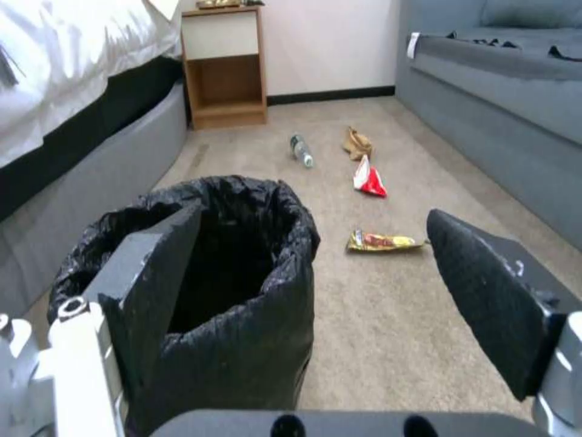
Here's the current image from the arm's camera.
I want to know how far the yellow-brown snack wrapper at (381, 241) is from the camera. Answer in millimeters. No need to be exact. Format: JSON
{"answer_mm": 776}
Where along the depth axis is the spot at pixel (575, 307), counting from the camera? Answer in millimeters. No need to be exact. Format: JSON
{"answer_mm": 78}
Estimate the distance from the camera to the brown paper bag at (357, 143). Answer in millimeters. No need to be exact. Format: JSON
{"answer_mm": 1200}
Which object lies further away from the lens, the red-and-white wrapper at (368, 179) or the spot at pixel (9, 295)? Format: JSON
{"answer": "red-and-white wrapper at (368, 179)"}
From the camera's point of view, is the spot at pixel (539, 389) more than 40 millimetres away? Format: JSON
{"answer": true}
